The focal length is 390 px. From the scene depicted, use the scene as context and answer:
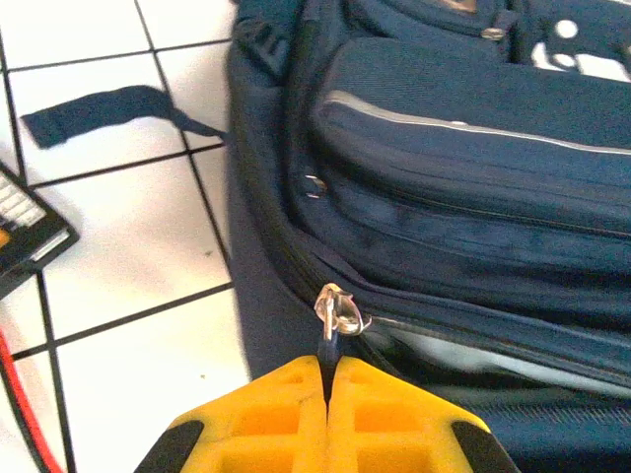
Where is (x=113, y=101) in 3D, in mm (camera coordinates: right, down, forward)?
(-140, -97, 271)

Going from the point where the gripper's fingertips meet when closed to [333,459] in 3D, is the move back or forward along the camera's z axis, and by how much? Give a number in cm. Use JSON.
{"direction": "back", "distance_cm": 3.9}

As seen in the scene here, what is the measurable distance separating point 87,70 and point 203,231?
156mm

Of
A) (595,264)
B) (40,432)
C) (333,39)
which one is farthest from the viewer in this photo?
(333,39)

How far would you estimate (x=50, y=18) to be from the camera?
29.5 centimetres

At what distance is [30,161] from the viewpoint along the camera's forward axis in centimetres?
24.3

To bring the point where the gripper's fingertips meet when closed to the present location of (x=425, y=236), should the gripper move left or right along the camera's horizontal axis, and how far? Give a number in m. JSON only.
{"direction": "right", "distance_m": 0.044}

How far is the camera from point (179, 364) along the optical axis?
8.19 inches

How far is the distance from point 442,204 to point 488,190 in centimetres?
1.8

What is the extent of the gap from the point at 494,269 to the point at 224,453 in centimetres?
13.0

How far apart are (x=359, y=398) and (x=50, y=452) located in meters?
0.18

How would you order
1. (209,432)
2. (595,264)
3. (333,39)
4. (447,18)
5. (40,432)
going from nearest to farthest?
(209,432) → (595,264) → (40,432) → (333,39) → (447,18)

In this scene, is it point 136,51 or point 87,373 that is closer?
point 87,373

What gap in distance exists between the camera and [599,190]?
0.15 metres

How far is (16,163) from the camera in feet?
0.79

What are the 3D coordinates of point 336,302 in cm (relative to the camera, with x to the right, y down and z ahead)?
(0.5, 1.5, 9.2)

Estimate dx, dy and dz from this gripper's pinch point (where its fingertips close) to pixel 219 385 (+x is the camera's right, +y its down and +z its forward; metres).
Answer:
(-0.052, 0.044, 0.113)

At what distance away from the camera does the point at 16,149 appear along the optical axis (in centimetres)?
24.5

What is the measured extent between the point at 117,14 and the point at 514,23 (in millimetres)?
307

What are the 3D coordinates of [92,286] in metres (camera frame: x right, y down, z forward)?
(-0.125, 0.027, 0.218)

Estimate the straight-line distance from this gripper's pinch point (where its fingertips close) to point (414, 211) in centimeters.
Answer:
8.8

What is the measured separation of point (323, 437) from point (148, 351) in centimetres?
17.5

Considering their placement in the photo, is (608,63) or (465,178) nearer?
(465,178)

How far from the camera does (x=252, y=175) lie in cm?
15.4

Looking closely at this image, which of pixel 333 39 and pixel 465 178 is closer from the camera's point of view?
pixel 465 178

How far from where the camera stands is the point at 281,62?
214mm

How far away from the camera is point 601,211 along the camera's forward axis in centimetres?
14.5
